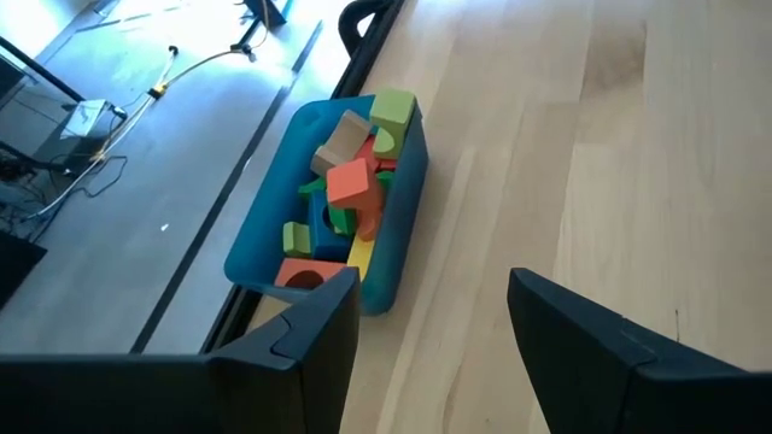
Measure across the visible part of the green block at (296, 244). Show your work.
Real size ≈ 3.0 cm
Edge pixels: (296, 223), (296, 257)
Size in the image = 257 - 223 = 34 px
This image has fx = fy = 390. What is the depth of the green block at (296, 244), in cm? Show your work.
Distance from the camera = focal length * real size / size in the image = 390 * 3.0 / 34 = 34.4 cm
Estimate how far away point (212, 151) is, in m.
2.11
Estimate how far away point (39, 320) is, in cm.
190.4
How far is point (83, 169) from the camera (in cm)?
253.5
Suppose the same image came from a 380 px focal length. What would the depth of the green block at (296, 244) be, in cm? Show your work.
Distance from the camera = focal length * real size / size in the image = 380 * 3.0 / 34 = 33.5 cm
